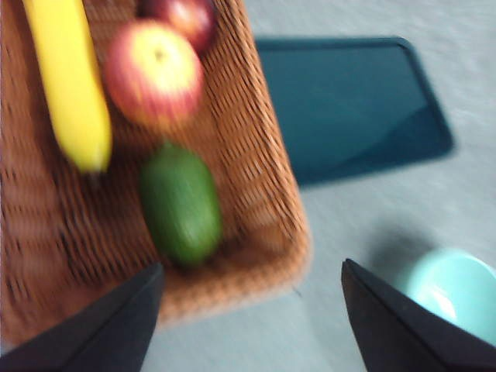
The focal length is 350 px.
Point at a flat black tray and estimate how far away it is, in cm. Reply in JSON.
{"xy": [349, 108], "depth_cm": 39.1}
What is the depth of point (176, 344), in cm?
26.2
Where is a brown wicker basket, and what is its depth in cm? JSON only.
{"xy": [283, 218], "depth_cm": 26.1}
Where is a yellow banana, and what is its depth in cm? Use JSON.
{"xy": [70, 86], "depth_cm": 24.2}
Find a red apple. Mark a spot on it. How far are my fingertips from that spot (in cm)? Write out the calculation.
Where the fingertips would meet: at (256, 271), depth ≈ 12.3 cm
Red apple: at (153, 74), depth ≈ 24.0 cm
Forward = object depth - fingertip depth = 24.0 - 12.3 = 11.7 cm
Right of the fingertips ≈ -6.9 cm
Down from the fingertips ≈ -10.6 cm
Distance = √(forward² + right² + down²) = √(11.7² + (-6.9)² + (-10.6)²) = 17.2 cm
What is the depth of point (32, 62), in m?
0.26
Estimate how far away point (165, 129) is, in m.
0.28
